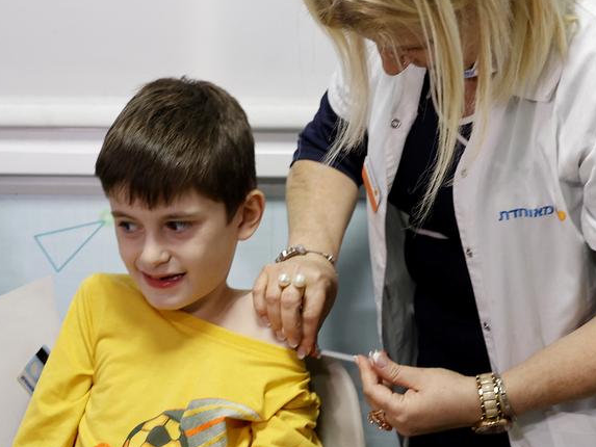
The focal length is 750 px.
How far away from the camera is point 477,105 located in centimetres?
93

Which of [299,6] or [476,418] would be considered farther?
[299,6]

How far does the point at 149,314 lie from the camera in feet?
3.67

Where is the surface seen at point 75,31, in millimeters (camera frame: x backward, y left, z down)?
(-1427, 420, -363)

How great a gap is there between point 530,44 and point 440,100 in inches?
5.0

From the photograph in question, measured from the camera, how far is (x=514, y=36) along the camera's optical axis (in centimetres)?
89

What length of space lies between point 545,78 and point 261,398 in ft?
1.84

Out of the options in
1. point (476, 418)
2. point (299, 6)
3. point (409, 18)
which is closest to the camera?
point (409, 18)

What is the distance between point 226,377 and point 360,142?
45cm

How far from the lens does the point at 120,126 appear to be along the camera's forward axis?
41.1 inches

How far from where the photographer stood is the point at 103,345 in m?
1.11

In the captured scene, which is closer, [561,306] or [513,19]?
[513,19]

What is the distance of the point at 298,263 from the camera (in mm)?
1116

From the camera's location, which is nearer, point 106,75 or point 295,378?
point 295,378

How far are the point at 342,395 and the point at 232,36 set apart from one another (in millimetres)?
696

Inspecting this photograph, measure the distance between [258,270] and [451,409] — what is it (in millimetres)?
611

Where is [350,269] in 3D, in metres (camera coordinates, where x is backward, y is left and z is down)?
(-1.50, -0.10, 0.09)

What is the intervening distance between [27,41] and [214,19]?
37 centimetres

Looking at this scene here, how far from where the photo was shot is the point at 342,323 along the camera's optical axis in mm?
1516

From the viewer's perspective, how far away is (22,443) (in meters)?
1.08

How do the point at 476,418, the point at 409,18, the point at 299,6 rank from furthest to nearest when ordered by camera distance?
the point at 299,6 → the point at 476,418 → the point at 409,18

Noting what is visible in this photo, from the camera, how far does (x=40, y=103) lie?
1.47 meters

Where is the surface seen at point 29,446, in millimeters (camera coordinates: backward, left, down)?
(-1077, 380, 316)
